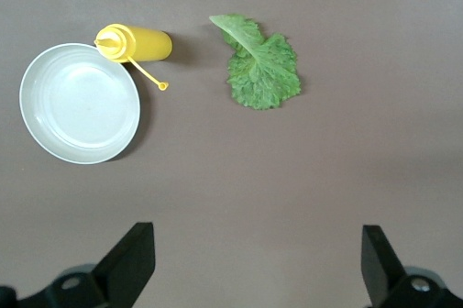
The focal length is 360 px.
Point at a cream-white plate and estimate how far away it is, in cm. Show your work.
Pixel: (79, 100)
Edge pixels: (27, 70), (132, 139)
Span in the image = sqrt((132 - 27)^2 + (139 - 70)^2) = 126 px
Physical span: about 19.9 cm
Depth = focal length * physical span / span in the image = 360 * 19.9 / 126 = 56.9 cm
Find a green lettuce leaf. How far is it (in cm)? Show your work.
Pixel: (262, 79)
Edge pixels: (248, 18), (273, 107)
Span in the image = sqrt((273 - 248)^2 + (107 - 18)^2) = 92 px
Physical span: about 14.5 cm
Depth = focal length * physical span / span in the image = 360 * 14.5 / 92 = 56.7 cm
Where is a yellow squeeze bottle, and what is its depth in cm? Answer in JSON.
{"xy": [122, 43], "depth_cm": 42.6}
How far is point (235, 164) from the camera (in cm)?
60.0
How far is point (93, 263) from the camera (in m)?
0.64
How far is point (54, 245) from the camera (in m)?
0.64
